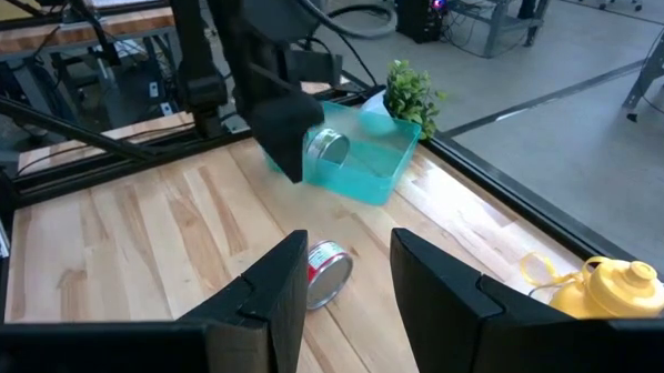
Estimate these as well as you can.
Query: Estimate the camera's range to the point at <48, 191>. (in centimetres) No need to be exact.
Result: Somewhere near 61 centimetres.
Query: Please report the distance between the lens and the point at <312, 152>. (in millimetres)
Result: The camera is 617 millimetres from the point at <312, 152>.
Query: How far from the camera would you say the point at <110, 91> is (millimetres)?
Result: That's 2218 millimetres.
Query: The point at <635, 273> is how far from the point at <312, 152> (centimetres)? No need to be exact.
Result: Approximately 45 centimetres.
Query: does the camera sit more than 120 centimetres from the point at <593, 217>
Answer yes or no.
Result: yes
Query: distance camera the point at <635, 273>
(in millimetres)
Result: That's 279 millimetres.
